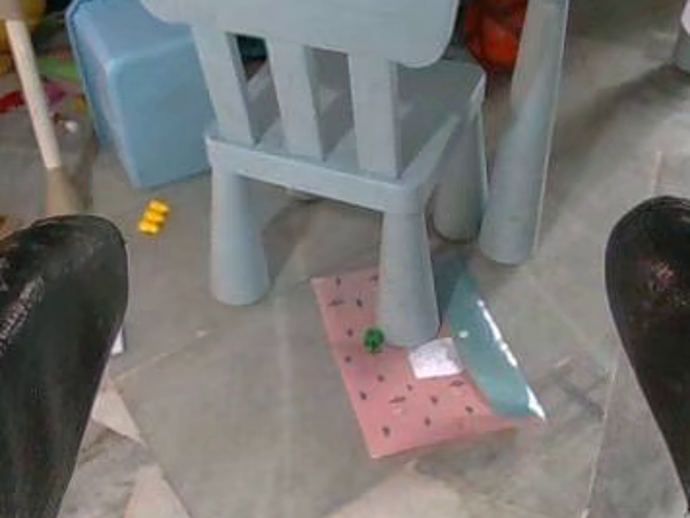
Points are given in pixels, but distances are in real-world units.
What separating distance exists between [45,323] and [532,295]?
1.120 metres

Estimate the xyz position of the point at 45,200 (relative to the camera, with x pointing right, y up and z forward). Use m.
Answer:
(-0.510, 0.099, 1.322)

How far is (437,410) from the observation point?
39.50 inches

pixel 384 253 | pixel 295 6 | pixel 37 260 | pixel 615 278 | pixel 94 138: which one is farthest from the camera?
pixel 94 138

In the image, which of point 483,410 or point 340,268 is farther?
point 340,268

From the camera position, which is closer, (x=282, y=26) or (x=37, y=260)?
(x=37, y=260)

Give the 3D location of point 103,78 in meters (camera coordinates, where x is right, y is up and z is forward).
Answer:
(-0.361, 0.269, 1.153)

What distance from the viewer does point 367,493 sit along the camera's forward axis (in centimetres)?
94.0

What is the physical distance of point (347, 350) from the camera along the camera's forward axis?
1073 millimetres

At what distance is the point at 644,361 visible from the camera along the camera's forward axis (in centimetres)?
9.4

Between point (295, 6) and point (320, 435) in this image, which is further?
point (320, 435)

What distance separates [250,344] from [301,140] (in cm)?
32.4

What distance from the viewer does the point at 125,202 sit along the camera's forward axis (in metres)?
1.309

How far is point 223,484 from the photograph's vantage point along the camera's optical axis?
95.1 cm

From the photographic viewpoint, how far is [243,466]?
3.170ft

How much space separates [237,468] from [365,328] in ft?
0.847

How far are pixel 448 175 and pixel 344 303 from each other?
24.6 centimetres

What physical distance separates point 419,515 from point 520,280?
0.404 m

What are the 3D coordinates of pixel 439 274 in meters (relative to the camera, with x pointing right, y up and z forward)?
(0.138, -0.022, 1.180)

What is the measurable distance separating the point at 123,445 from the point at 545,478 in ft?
1.684

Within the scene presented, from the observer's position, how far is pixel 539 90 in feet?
3.332

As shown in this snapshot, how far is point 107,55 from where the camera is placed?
3.651ft

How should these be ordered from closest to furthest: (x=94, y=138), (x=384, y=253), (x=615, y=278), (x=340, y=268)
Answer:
1. (x=615, y=278)
2. (x=384, y=253)
3. (x=340, y=268)
4. (x=94, y=138)
